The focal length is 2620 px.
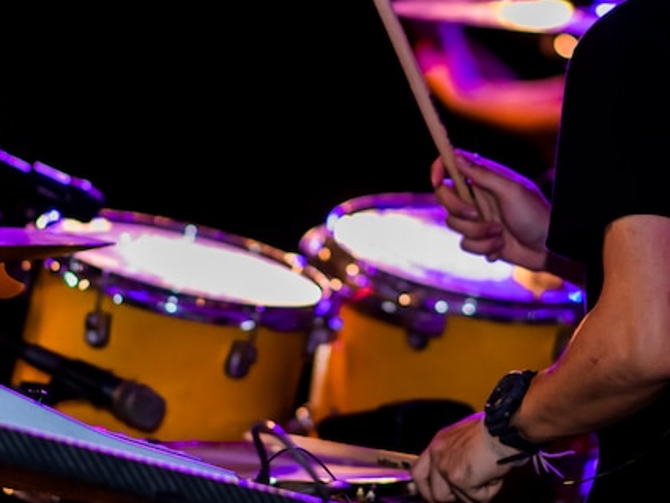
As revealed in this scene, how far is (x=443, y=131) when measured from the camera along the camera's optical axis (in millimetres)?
4183

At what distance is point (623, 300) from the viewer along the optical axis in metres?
3.04

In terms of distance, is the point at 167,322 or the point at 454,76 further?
the point at 454,76

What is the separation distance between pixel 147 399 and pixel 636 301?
68.0 inches

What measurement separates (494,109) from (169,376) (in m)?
3.74

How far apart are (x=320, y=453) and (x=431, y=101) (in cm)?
73

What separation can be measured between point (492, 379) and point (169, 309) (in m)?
0.84

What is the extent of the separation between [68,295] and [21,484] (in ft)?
9.33

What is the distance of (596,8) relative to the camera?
7.00 m

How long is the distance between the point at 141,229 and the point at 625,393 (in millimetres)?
3835

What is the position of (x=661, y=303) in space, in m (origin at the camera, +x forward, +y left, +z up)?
(3.00, -0.37, -0.06)

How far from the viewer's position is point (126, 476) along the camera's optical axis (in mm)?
2347

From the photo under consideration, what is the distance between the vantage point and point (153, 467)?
236 centimetres

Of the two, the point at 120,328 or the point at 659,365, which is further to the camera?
the point at 120,328

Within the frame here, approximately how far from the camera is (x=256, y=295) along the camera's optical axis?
20.6 feet

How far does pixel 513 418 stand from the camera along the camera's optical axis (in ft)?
11.0

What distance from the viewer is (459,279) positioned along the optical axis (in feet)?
21.0

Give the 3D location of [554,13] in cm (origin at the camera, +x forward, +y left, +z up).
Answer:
(736, -62, 67)

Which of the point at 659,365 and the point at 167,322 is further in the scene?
the point at 167,322

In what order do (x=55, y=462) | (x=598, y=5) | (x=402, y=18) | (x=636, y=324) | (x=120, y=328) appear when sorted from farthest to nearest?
(x=402, y=18)
(x=598, y=5)
(x=120, y=328)
(x=636, y=324)
(x=55, y=462)

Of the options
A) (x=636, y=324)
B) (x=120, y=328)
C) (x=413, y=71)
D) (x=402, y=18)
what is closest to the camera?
(x=636, y=324)

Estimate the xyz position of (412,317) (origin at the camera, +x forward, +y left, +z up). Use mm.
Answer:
(6150, -182, -156)

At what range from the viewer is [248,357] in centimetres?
588
